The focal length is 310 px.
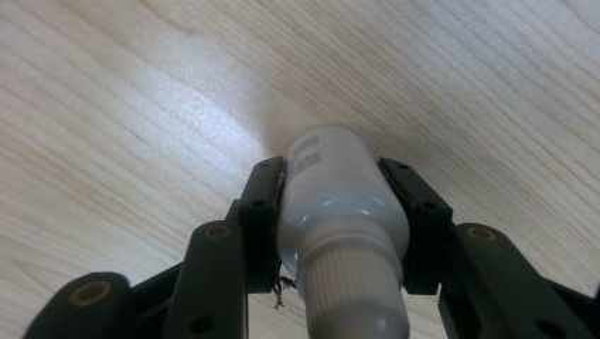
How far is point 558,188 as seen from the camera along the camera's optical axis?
11.9 centimetres

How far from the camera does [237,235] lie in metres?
0.070

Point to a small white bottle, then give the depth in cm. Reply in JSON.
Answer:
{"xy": [340, 205], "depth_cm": 7.0}

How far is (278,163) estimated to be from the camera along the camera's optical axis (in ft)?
0.360

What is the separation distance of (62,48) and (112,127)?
0.029 m

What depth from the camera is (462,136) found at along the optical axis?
11.2 centimetres

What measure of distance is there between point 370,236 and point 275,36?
0.071m

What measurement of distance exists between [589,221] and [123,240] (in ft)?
0.636

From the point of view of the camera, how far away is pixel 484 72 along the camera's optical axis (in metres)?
0.103

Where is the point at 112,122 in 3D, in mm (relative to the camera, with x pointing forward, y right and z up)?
(111, -68, 17)

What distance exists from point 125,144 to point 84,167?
2.0 centimetres

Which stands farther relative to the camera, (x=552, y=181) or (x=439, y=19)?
(x=552, y=181)

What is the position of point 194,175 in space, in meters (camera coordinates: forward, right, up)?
(0.119, -0.041, -0.003)

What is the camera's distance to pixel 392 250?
0.067m

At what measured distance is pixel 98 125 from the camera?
11.2 centimetres

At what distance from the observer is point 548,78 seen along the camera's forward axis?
0.340 ft

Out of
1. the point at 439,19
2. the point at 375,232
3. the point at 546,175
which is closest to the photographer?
the point at 375,232

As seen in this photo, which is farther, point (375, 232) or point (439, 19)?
point (439, 19)
